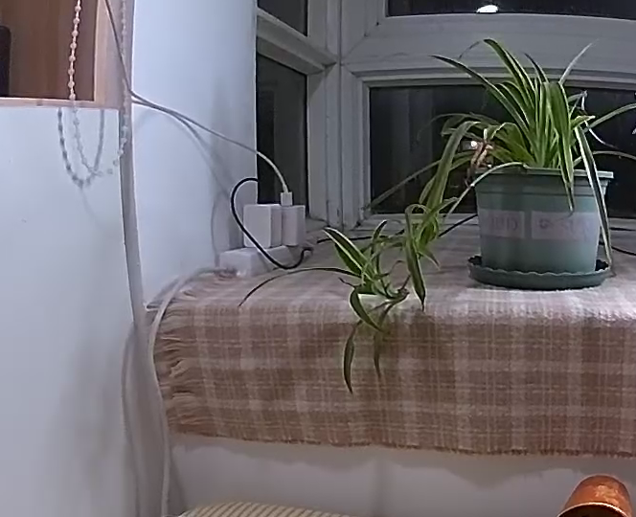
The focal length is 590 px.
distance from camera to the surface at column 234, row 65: 76.1 centimeters.
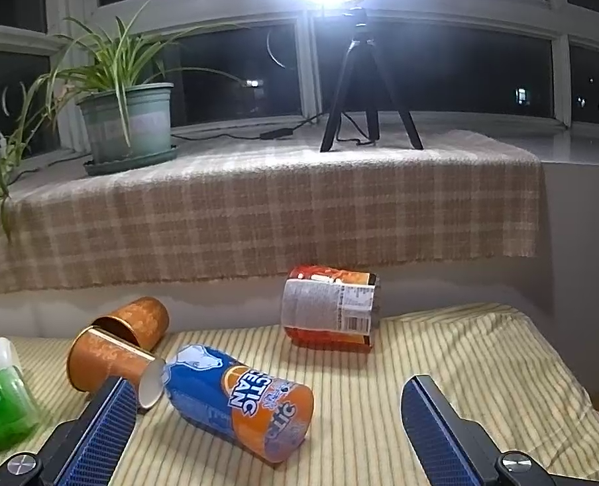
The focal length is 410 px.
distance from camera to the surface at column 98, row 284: 48.7 centimeters.
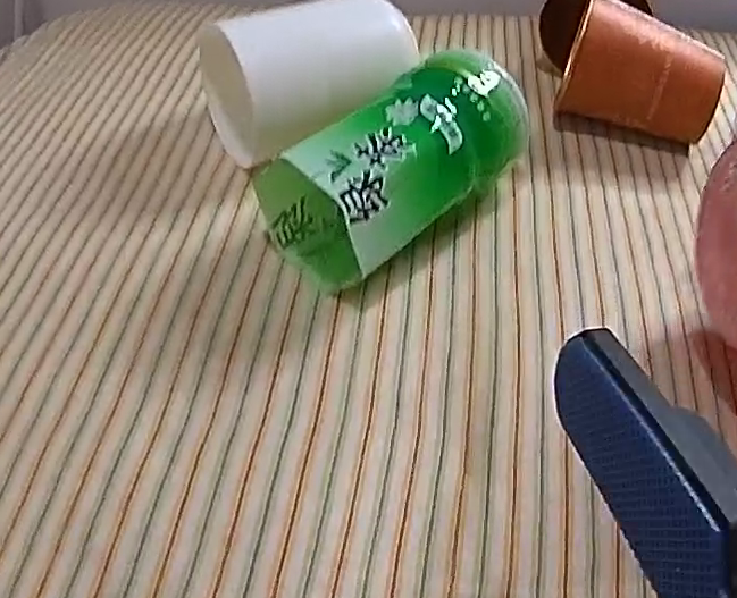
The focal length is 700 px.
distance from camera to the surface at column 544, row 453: 24.8 centimeters.
